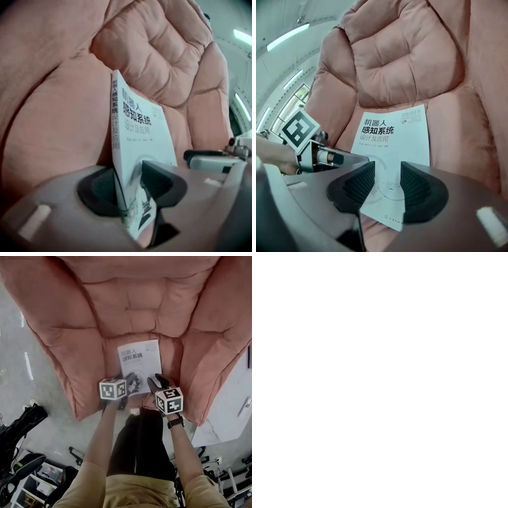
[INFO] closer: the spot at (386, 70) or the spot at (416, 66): The spot at (416, 66)
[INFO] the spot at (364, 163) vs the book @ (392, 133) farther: The book @ (392, 133)
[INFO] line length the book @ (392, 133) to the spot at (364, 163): 0.098 m
